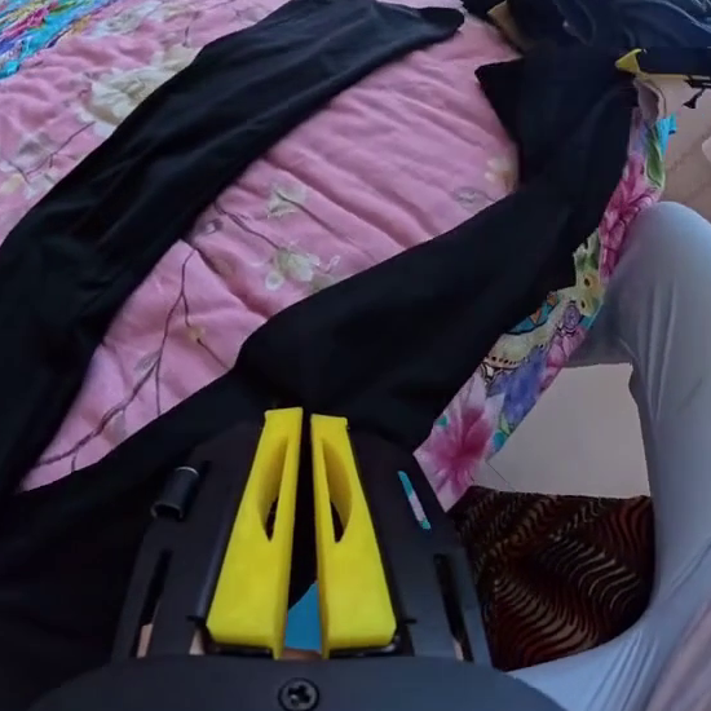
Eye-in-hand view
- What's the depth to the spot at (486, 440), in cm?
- The spot at (486, 440) sits about 30.5 cm away.
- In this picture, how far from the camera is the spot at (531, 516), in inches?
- The spot at (531, 516) sits about 18.8 in away.
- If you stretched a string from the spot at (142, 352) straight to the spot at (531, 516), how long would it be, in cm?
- Looks like 54.1 cm.
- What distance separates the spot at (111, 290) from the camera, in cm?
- Estimated at 22.7 cm.
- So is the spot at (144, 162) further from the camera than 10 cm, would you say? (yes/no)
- Yes
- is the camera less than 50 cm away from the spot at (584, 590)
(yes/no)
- Yes
